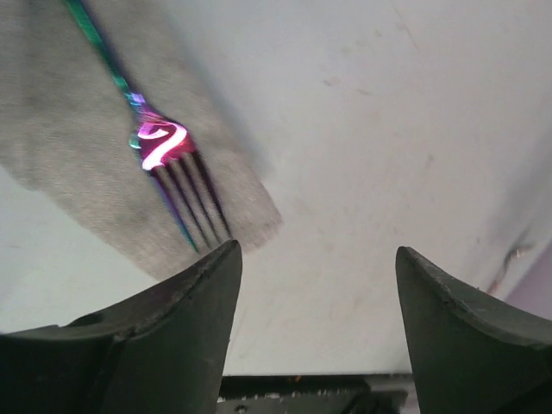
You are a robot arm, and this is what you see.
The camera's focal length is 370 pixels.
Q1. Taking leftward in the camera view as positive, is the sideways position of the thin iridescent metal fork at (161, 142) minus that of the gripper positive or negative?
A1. Positive

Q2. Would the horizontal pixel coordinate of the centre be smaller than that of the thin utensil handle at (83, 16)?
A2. No

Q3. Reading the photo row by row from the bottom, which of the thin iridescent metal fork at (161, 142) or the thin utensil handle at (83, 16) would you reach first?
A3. The thin iridescent metal fork

